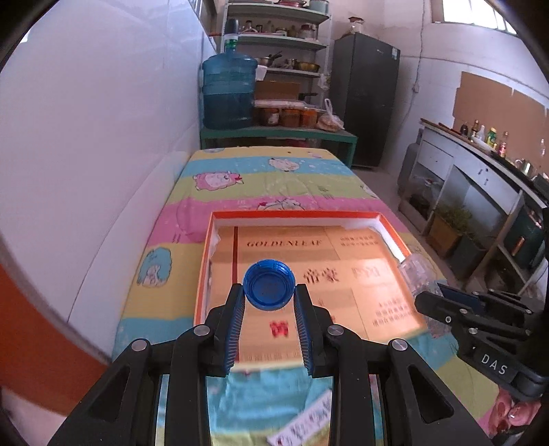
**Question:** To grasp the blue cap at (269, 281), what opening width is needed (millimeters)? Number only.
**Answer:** 31

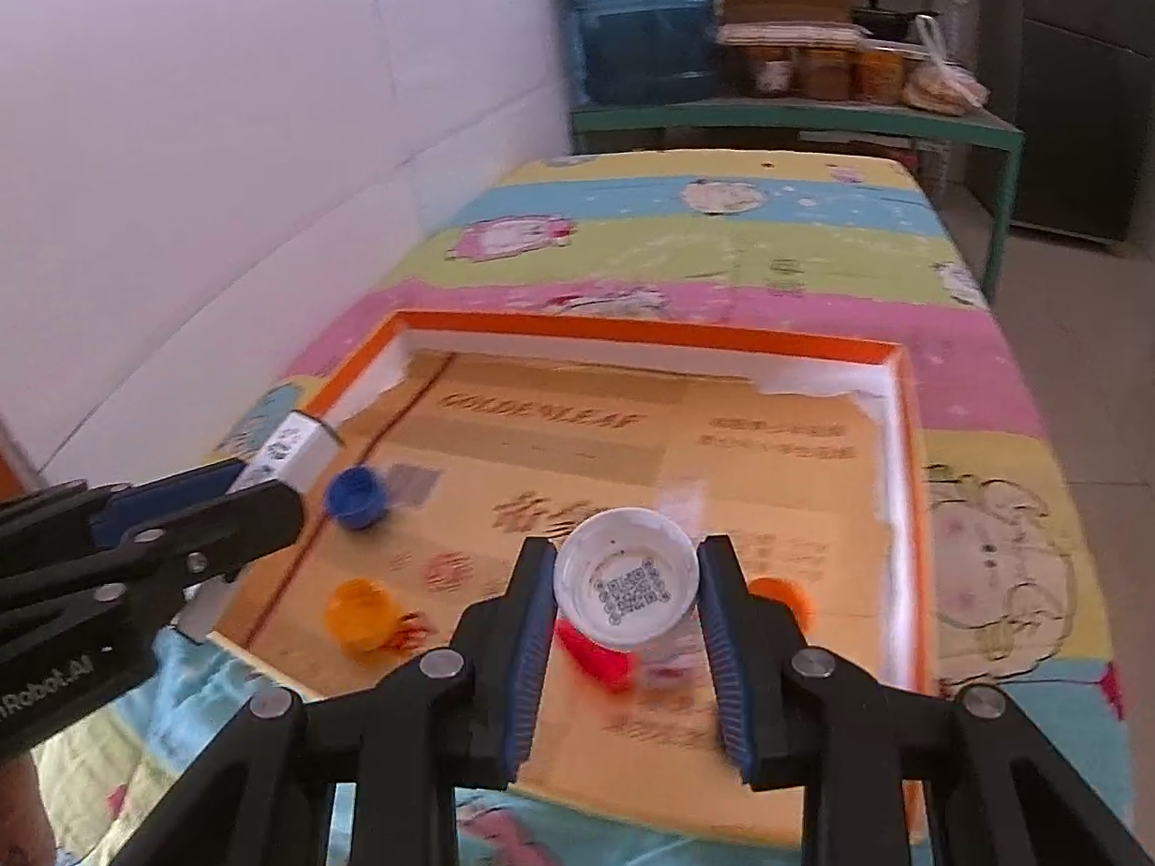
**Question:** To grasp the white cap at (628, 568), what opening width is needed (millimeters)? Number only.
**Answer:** 30

